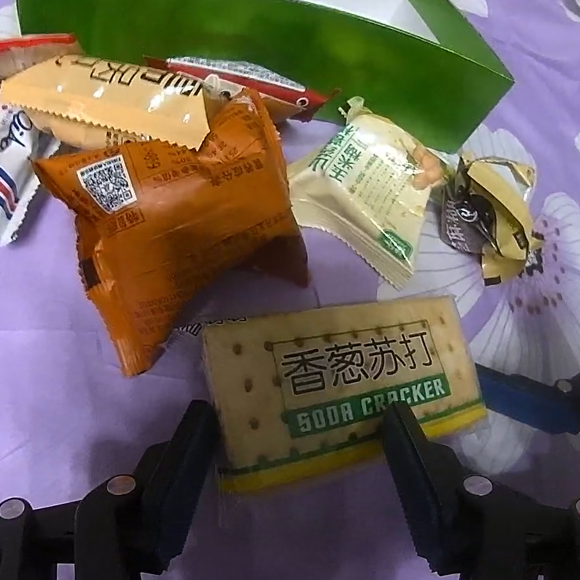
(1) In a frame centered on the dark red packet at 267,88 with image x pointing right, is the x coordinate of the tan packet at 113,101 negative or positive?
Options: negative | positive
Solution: negative
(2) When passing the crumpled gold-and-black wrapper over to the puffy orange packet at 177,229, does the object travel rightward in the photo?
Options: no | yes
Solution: no
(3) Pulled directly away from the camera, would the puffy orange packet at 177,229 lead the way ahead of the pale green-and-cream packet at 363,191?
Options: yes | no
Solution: no
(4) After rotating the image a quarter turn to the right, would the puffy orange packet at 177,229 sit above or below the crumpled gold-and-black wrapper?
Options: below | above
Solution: above
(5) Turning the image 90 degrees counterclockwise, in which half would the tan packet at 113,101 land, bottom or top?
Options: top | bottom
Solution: bottom
